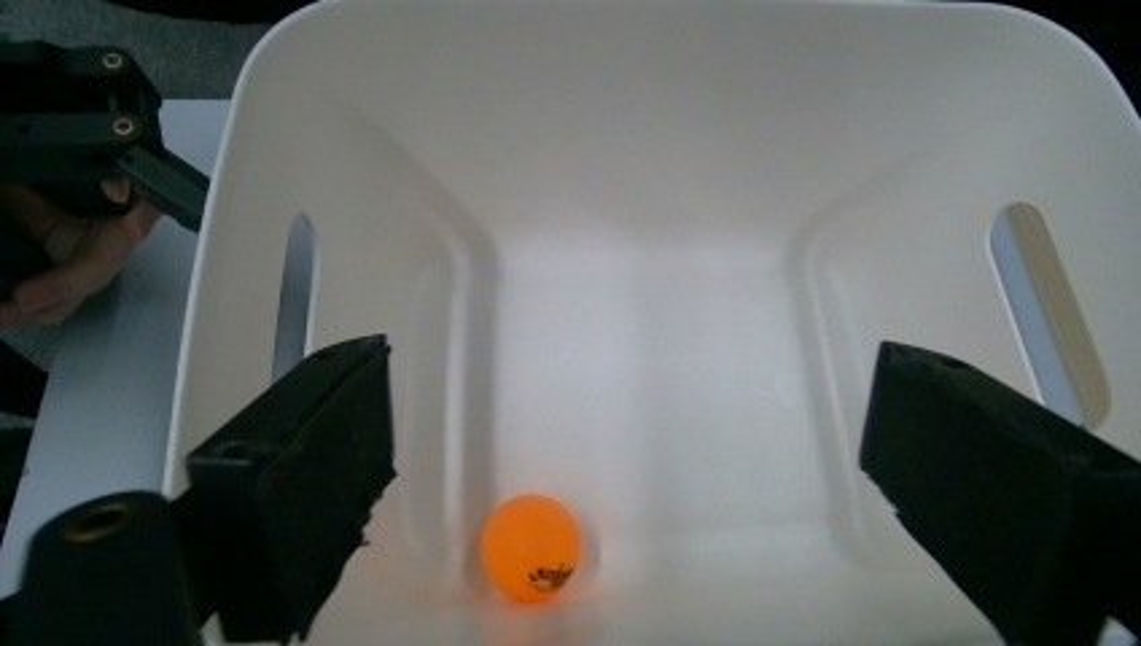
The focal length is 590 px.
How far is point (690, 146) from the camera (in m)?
0.248
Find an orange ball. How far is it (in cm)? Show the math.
Location: (528, 539)
Opposite edges: (494, 583), (566, 511)
Apparent size = sqrt((566 - 494)**2 + (583 - 511)**2) = 102 px
Actual size ~ 4.0 cm
Depth = focal length * actual size / apparent size = 590 * 4.0 / 102 = 23.1 cm
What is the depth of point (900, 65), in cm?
21.1
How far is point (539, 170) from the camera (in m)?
0.256
